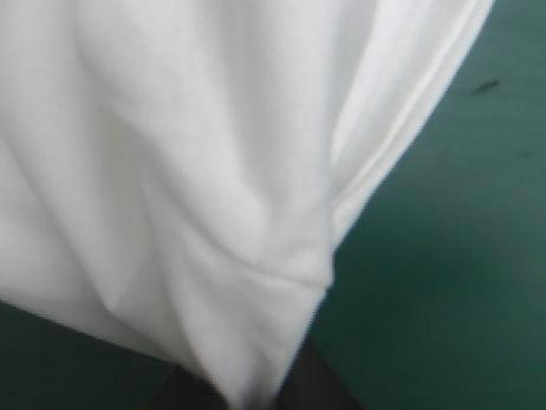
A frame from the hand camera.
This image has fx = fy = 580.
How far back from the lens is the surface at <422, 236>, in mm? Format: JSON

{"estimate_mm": 128}

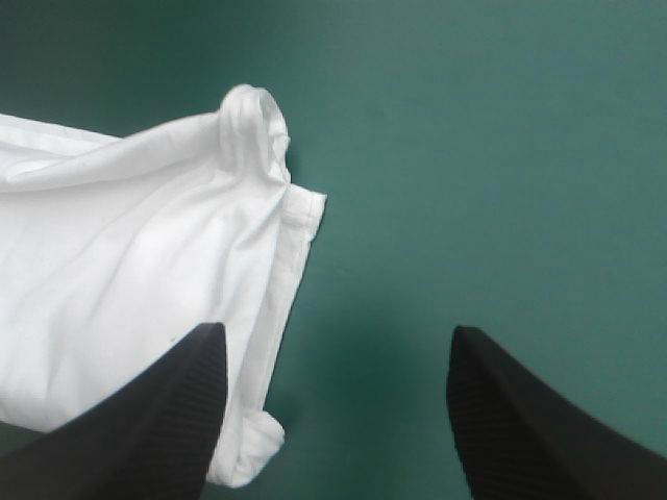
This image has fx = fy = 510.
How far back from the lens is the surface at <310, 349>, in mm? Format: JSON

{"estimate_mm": 270}

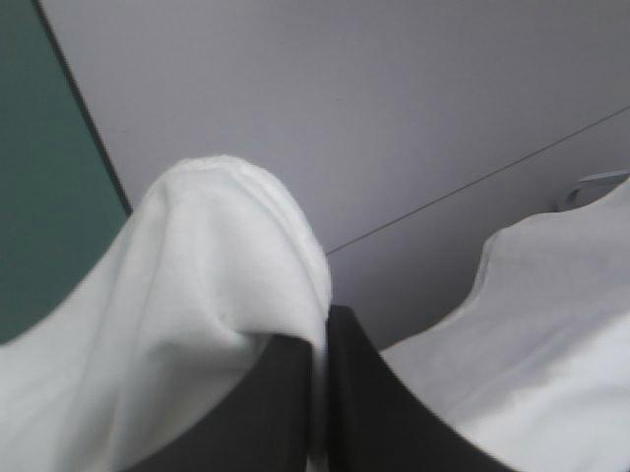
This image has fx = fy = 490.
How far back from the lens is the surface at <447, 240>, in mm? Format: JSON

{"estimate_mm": 266}

